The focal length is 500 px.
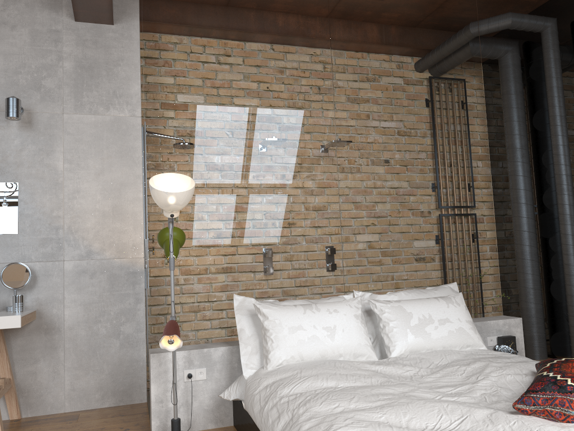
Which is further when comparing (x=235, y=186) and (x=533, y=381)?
(x=235, y=186)

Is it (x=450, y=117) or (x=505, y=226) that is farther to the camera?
(x=505, y=226)

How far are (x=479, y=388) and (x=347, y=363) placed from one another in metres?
0.72

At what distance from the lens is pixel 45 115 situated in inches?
149

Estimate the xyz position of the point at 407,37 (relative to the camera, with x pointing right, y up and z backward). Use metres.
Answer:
(0.99, 1.46, -4.09)

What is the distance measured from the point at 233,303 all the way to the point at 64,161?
1714 millimetres

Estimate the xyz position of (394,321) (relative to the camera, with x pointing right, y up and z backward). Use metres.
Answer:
(0.69, -0.67, -3.17)

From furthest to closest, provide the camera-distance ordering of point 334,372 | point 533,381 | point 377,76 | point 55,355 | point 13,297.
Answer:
1. point 377,76
2. point 55,355
3. point 13,297
4. point 334,372
5. point 533,381

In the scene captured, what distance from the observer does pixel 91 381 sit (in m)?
3.70

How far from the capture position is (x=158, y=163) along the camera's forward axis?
133 inches

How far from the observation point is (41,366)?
3.61 m

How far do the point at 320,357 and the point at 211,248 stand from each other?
1072mm

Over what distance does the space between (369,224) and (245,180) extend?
3.34 ft

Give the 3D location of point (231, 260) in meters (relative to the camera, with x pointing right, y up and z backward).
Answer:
(-0.39, -0.31, -3.47)

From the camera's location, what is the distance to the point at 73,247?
3.76 meters

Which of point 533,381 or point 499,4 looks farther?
point 499,4

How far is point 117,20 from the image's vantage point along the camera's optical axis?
403 cm

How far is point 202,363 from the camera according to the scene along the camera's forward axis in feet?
10.3

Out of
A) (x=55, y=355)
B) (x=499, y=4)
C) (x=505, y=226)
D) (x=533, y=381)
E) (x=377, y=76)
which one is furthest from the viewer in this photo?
(x=505, y=226)

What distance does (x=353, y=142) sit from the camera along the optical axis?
152 inches

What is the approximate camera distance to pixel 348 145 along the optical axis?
383cm

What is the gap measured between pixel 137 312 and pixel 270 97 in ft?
6.34

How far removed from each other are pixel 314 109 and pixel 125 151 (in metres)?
1.53
